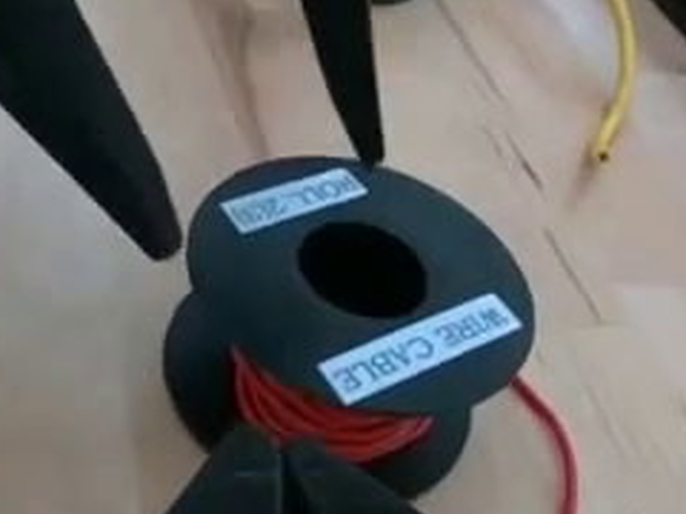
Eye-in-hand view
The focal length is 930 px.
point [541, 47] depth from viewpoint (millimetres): 339
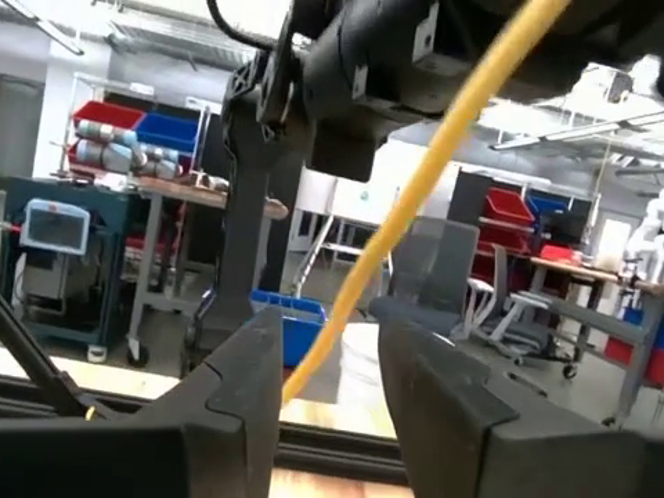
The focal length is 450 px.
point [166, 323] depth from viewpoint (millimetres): 2761
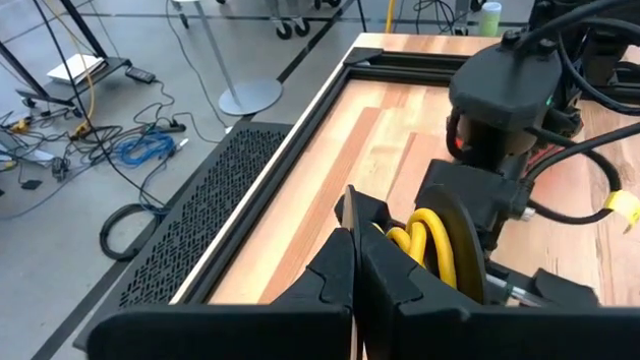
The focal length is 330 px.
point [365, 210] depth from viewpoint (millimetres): 263
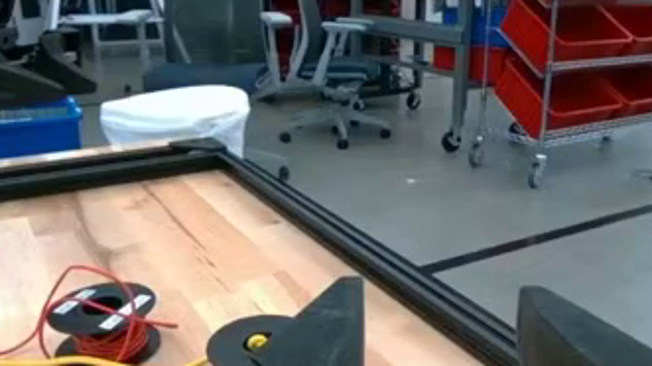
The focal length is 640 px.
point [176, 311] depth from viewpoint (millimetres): 496
